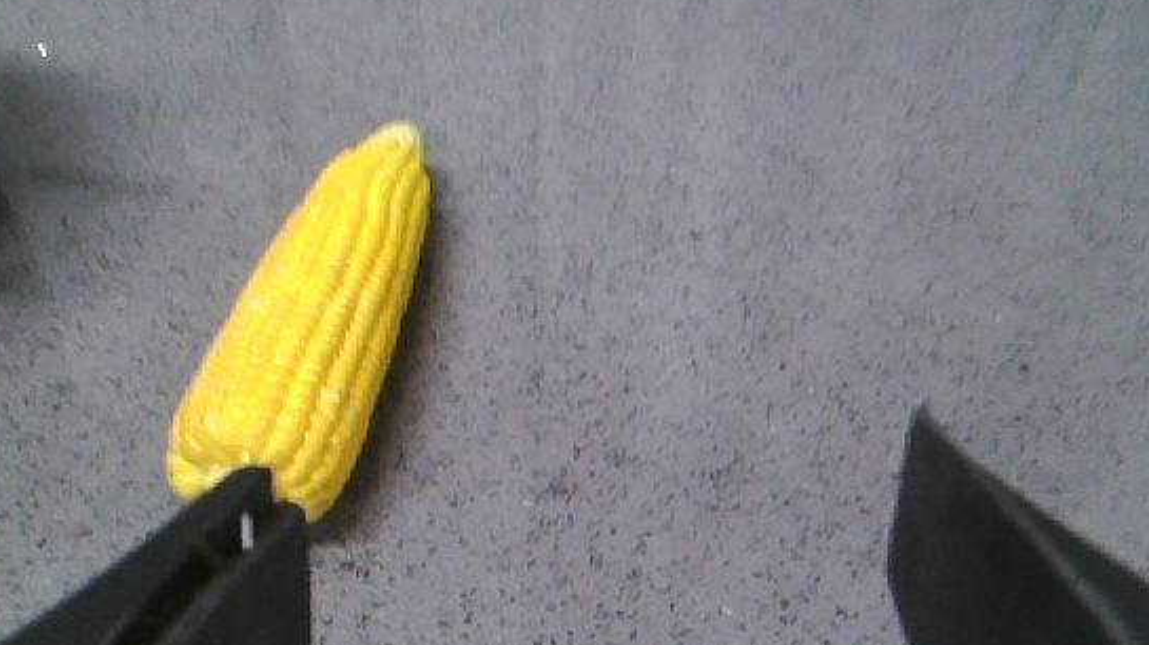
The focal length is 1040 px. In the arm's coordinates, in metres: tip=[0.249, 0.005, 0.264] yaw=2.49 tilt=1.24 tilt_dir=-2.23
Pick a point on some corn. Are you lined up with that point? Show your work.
Corn: pixel (317, 325)
Going straight down, the gripper lands: below the picture
Offset right in the picture ≈ -0.078 m
Offset up in the picture ≈ 0.149 m
Picture right, in the arm's axes = (cos(yaw), sin(yaw)) = (cos(2.49), sin(2.49)) = (-0.795, 0.606)
Picture up, in the arm's axes = (-sin(yaw), cos(yaw)) = (-0.606, -0.795)
Move = offset right × picture right + offset up × picture up = -0.078 × (-0.795, 0.606) + 0.149 × (-0.606, -0.795) = (-0.028, -0.166) m
Goal = tip + move = (0.249, 0.005) + (-0.028, -0.166) = (0.221, -0.161) m
Distance to move = √((-0.028)² + (-0.166)²) = 0.168 m
Lined up (within 0.02 m)? 0.168 ≥ 0.02, so no
